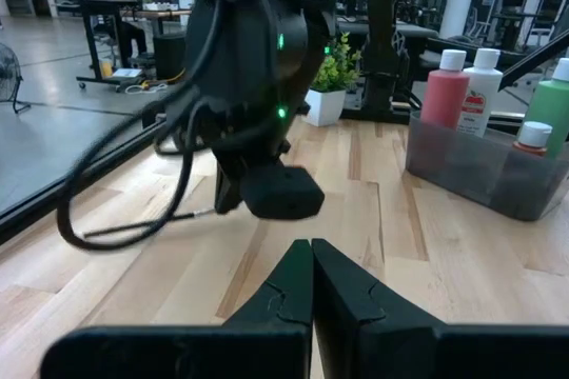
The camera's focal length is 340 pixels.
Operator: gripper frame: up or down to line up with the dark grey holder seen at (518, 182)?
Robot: down
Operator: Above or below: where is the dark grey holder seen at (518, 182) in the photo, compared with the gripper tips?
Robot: above
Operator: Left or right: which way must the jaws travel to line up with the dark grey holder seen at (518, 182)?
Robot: right
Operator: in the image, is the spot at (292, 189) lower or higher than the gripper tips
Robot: higher
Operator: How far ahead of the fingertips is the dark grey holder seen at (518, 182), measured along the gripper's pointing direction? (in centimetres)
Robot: approx. 26.8 cm
